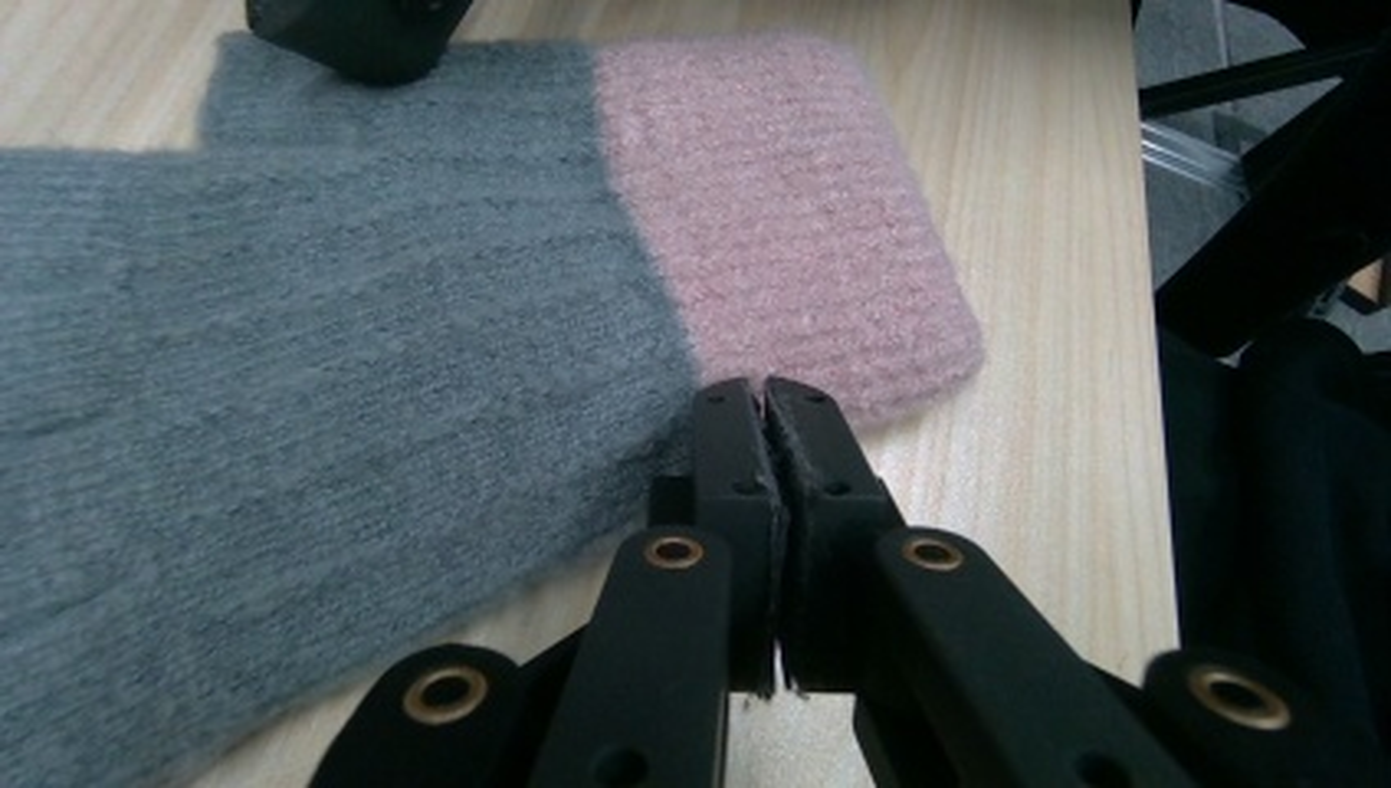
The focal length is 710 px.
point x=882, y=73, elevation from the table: 0.0 inches.
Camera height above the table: 4.3 inches.
